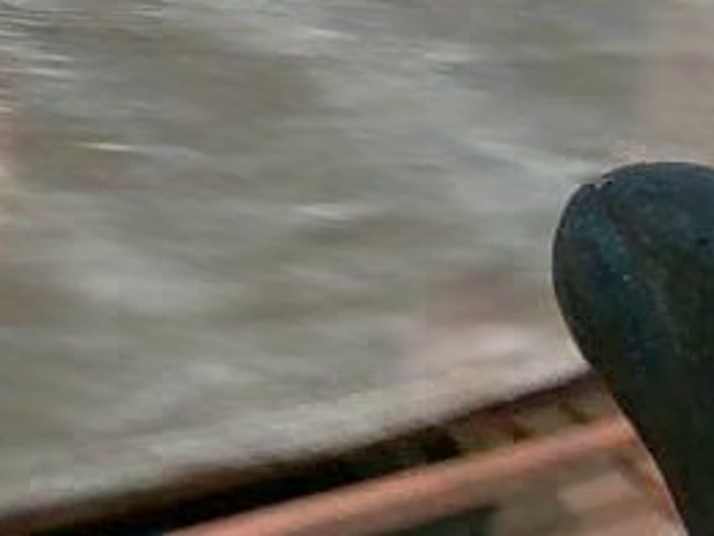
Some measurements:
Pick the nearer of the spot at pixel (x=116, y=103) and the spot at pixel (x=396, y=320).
spot at pixel (x=116, y=103)

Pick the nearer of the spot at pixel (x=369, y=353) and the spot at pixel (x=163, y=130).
spot at pixel (x=163, y=130)

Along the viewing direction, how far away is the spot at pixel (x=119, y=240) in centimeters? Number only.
24.9

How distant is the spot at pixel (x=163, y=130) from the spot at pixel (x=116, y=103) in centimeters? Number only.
1.4

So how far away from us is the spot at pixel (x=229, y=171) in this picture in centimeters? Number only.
25.5

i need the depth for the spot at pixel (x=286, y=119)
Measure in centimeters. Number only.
25.5

